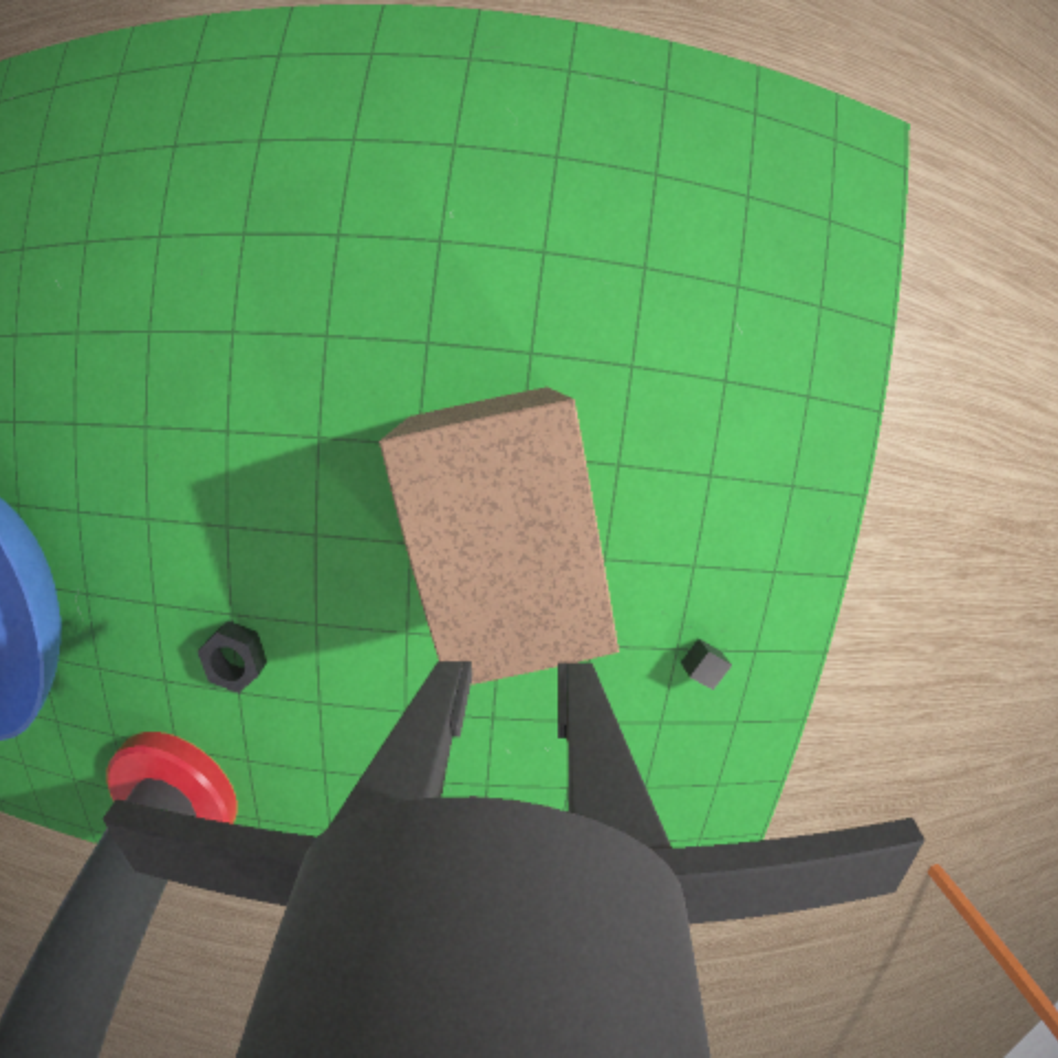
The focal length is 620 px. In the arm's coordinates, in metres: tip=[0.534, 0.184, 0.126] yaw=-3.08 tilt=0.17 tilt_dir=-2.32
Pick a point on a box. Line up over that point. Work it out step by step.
Box: at (503, 532)
Where the gripper would land: (501, 551)
Error right in the image ≈ 0.001 m
Error up in the image ≈ 0.008 m
Image right, in the arm's axes = (cos(yaw), sin(yaw)) = (cos(-3.08), sin(-3.08)) = (-0.998, -0.062)
Image up, in the arm's axes = (-sin(yaw), cos(yaw)) = (0.062, -0.998)
Move = error right × image right + error up × image up = 0.001 × (-0.998, -0.062) + 0.008 × (0.062, -0.998) = (-0.001, -0.008) m
New position = tip + move = (0.534, 0.184) + (-0.001, -0.008) = (0.533, 0.176) m
Distance to move = √((-0.001)² + (-0.008)²) = 0.008 m
Lined up before moving (within 0.02 m)? 0.008 < 0.02, so yes
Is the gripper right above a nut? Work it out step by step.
Nut: at (223, 666)
Where the gripper would land: (501, 551)
Error right in the image ≈ -0.156 m
Error up in the image ≈ -0.088 m
Image right, in the arm's axes = (cos(yaw), sin(yaw)) = (cos(-3.08), sin(-3.08)) = (-0.998, -0.062)
Image up, in the arm's axes = (-sin(yaw), cos(yaw)) = (0.062, -0.998)
Move = error right × image right + error up × image up = -0.156 × (-0.998, -0.062) + (-0.088) × (0.062, -0.998) = (0.150, 0.097) m
New position = tip + move = (0.534, 0.184) + (0.150, 0.097) = (0.684, 0.281) m
Distance to move = √(0.150² + 0.097²) = 0.179 m
Lined up (within 0.02 m)? 0.179 ≥ 0.02, so no
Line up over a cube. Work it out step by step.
Cube: at (706, 664)
Where the gripper would land: (501, 551)
Error right in the image ≈ 0.110 m
Error up in the image ≈ -0.092 m
Image right, in the arm's axes = (cos(yaw), sin(yaw)) = (cos(-3.08), sin(-3.08)) = (-0.998, -0.062)
Image up, in the arm's axes = (-sin(yaw), cos(yaw)) = (0.062, -0.998)
Move = error right × image right + error up × image up = 0.110 × (-0.998, -0.062) + (-0.092) × (0.062, -0.998) = (-0.115, 0.085) m
New position = tip + move = (0.534, 0.184) + (-0.115, 0.085) = (0.419, 0.269) m
Distance to move = √((-0.115)² + 0.085²) = 0.143 m
Lined up before moving (within 0.02 m)? 0.143 ≥ 0.02, so no
